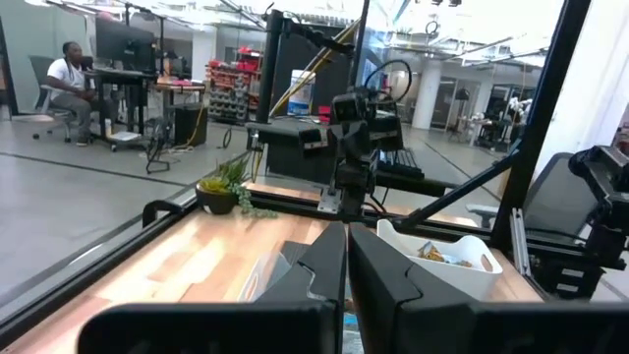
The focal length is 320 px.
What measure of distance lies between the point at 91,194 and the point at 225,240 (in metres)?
2.235

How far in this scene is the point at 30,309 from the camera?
345mm

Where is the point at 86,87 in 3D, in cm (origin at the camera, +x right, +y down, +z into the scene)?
(-242.4, -97.8, 331.6)

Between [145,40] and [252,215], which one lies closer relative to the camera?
[252,215]

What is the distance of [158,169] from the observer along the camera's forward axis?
9.063 ft

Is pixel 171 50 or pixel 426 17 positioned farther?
pixel 171 50

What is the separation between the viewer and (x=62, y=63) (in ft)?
10.636

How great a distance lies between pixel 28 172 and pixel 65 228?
3.281ft

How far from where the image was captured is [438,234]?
2.208 ft

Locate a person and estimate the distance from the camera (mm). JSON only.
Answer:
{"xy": [68, 73], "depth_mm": 3264}

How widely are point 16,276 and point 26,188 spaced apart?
1.048m

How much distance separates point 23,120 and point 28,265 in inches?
114.78

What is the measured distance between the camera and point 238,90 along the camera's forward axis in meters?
3.898

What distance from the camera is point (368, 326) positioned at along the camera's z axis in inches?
3.04

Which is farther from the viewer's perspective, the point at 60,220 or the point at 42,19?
the point at 42,19

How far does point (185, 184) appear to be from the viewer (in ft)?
8.371

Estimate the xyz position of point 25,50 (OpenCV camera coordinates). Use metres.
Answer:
(-3.083, -1.364, 3.330)

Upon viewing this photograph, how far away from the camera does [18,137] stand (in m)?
3.022
